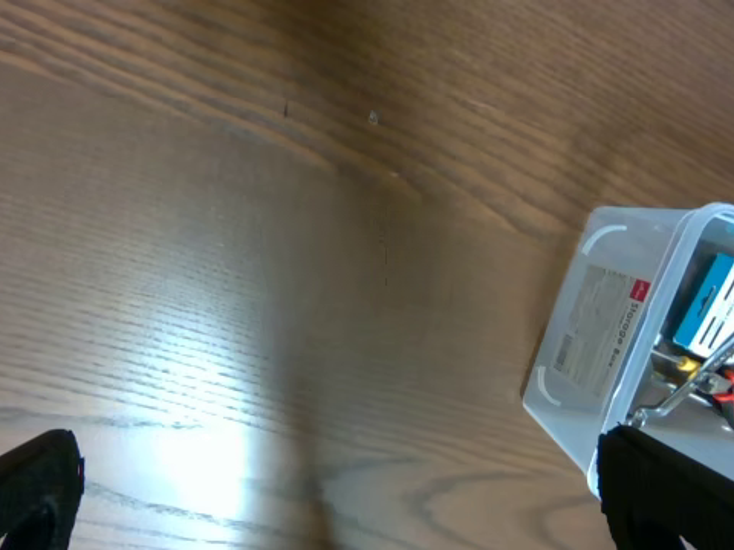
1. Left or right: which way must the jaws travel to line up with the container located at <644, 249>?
The container located at <644, 249>? right.
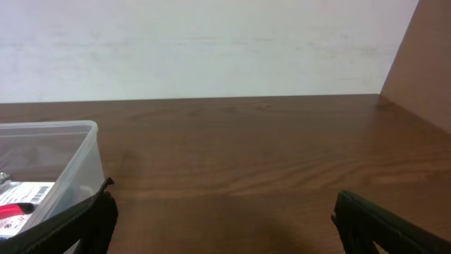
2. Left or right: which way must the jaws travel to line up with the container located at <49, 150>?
The container located at <49, 150>? left.
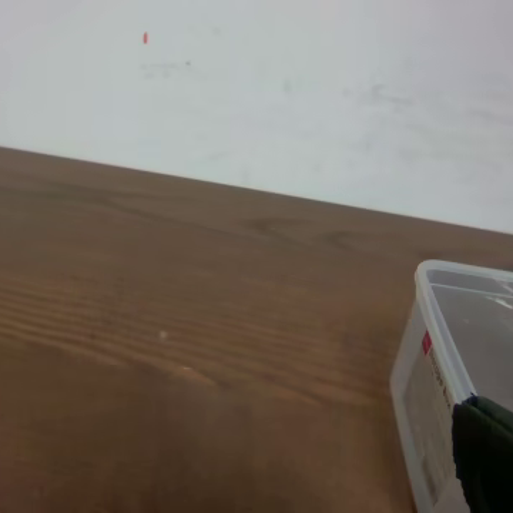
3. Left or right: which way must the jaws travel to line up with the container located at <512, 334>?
The container located at <512, 334>? right.
